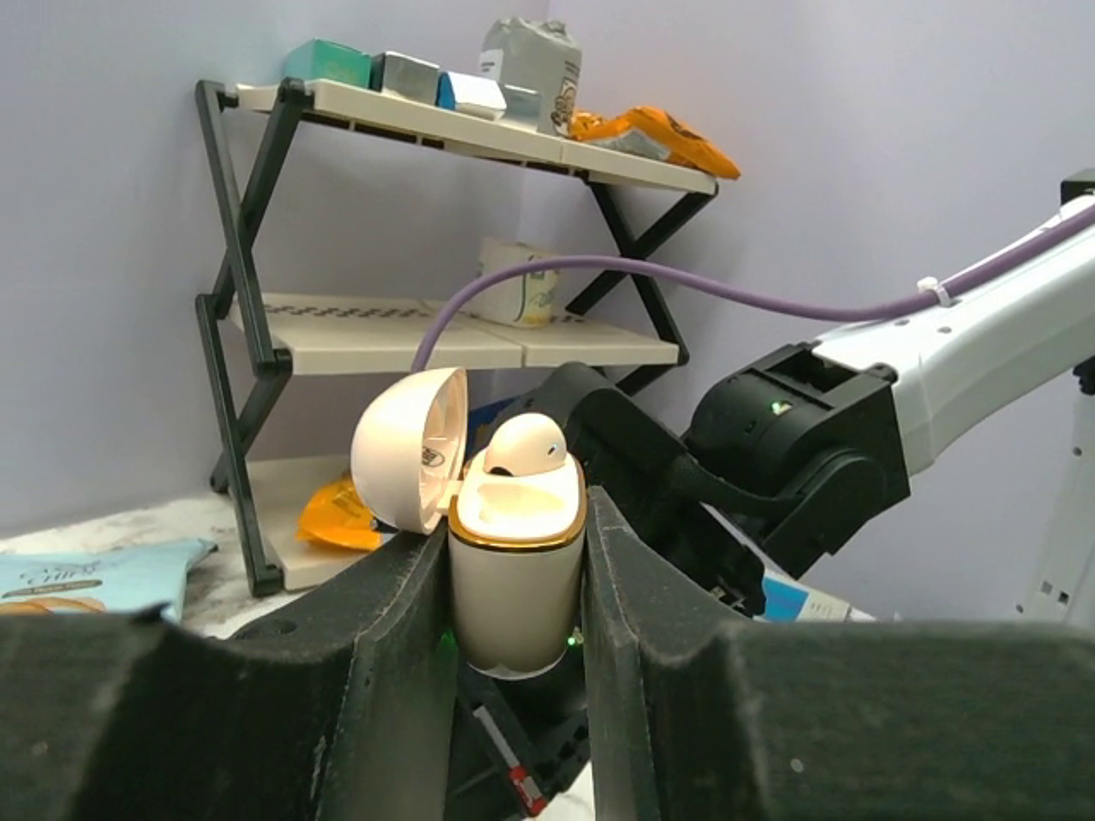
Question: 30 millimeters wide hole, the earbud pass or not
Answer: Yes

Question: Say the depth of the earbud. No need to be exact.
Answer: Approximately 125 millimeters

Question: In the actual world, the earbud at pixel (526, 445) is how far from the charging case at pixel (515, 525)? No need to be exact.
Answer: Approximately 24 millimeters

